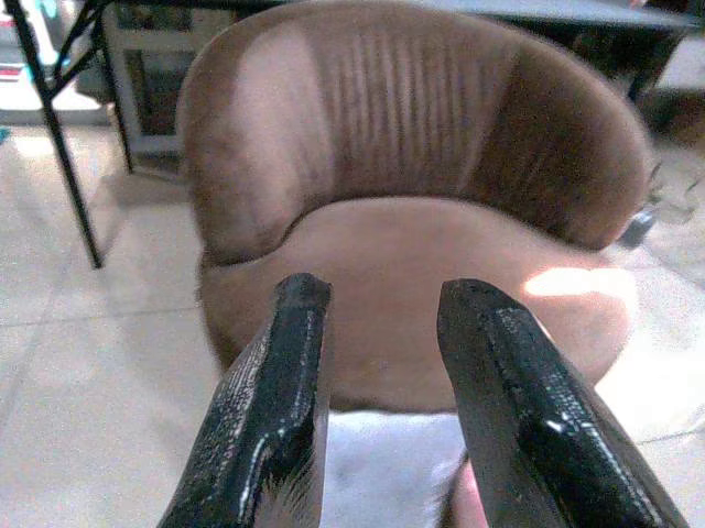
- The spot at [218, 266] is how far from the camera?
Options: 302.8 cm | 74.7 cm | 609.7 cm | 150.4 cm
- 74.7 cm
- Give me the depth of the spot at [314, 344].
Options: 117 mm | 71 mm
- 71 mm
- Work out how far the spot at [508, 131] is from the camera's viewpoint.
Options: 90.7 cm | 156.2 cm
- 90.7 cm
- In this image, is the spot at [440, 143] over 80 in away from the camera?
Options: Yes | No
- No
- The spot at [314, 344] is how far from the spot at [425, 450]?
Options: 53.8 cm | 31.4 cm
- 53.8 cm
